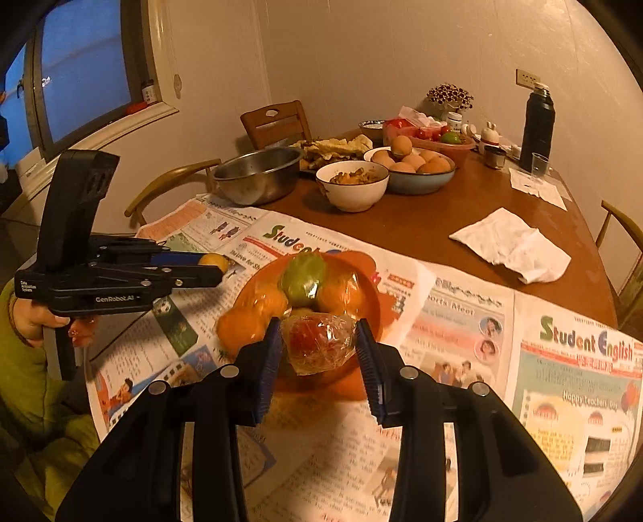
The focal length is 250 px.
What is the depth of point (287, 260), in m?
0.27
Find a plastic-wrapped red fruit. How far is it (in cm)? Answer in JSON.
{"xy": [318, 341], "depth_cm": 10.5}
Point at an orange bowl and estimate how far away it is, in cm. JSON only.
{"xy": [370, 273], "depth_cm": 23.3}
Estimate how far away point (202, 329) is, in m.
0.23
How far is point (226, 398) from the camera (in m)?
0.06
